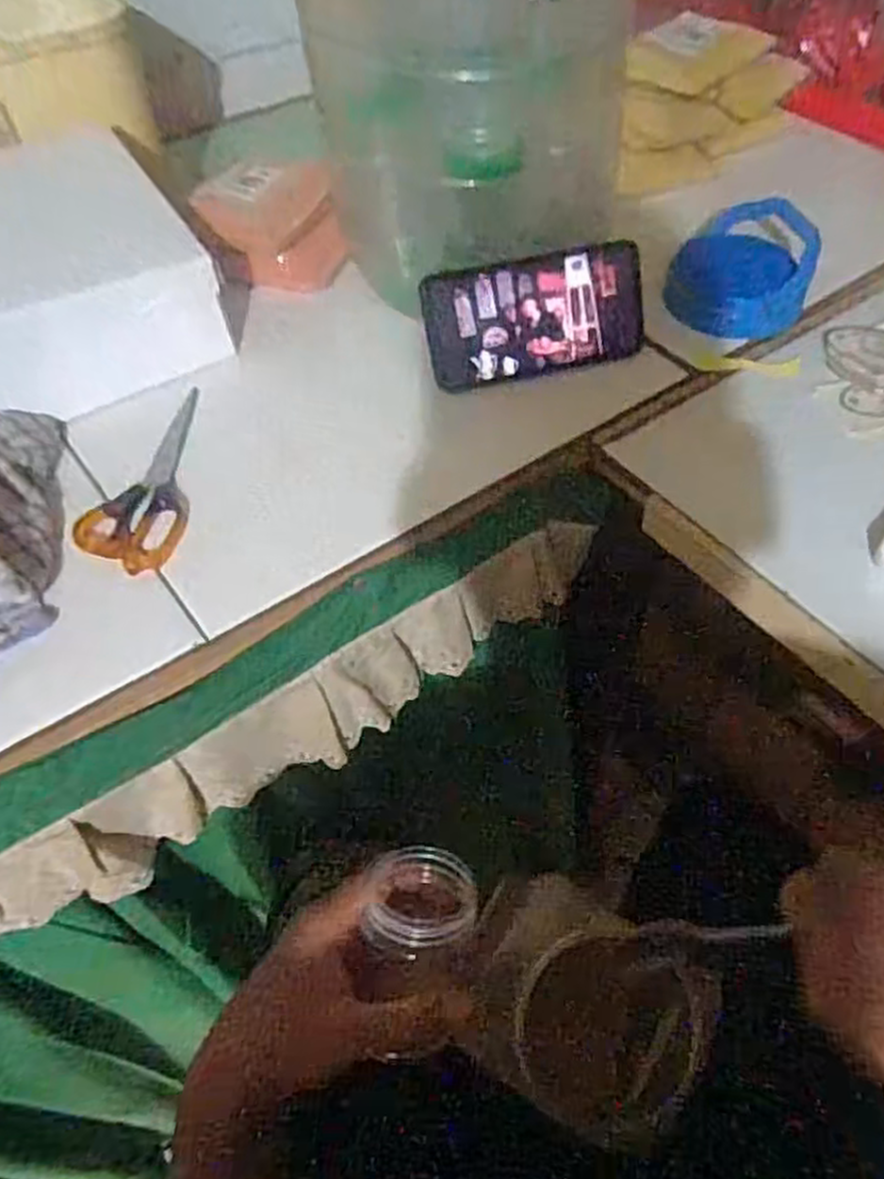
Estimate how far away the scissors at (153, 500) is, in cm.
50.5
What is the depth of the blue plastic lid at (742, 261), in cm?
60.7
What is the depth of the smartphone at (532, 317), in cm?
55.1
